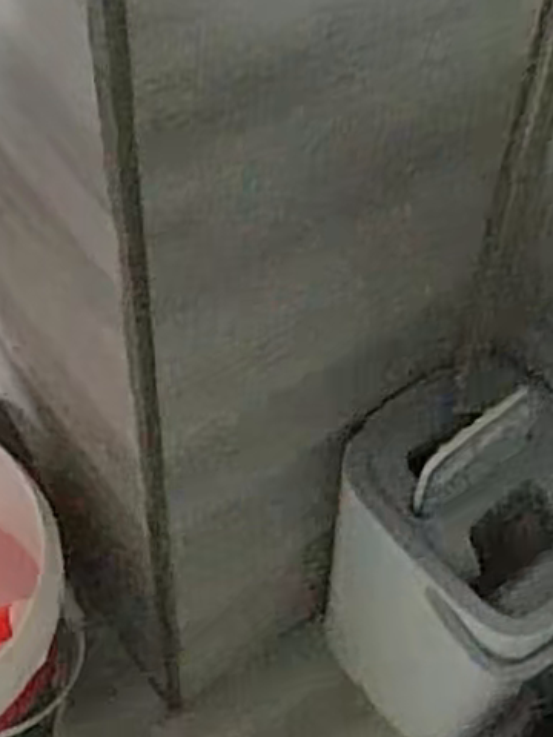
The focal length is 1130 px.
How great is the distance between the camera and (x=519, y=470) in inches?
39.86

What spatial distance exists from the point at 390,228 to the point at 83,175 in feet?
0.76

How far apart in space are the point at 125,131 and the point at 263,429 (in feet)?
1.21

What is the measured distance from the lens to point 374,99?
76.2 centimetres

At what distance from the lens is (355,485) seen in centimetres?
109.4

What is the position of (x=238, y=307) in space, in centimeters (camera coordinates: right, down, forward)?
(-3.1, -4.8, 93.9)

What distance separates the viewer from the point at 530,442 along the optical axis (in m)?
0.99

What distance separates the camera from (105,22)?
68.0 centimetres

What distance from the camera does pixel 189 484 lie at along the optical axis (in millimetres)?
1113

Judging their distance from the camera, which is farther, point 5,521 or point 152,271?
point 5,521

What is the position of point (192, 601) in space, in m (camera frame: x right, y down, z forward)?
(-0.090, 0.251, 1.195)

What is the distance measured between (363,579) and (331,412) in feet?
0.74

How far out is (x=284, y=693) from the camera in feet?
3.99

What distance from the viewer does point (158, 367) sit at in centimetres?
100.4

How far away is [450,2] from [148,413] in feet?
1.60

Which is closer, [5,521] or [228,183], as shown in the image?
[228,183]

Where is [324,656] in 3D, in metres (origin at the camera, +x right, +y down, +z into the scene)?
(0.053, 0.314, 1.202)

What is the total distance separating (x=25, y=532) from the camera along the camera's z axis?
3.782 feet

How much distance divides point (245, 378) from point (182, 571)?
0.28 m

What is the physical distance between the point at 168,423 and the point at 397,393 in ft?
0.70
